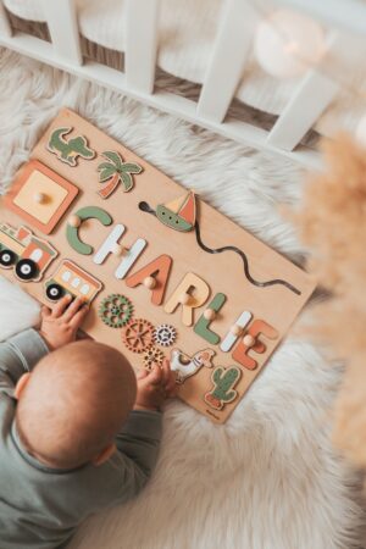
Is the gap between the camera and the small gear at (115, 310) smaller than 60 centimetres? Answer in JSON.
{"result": false}
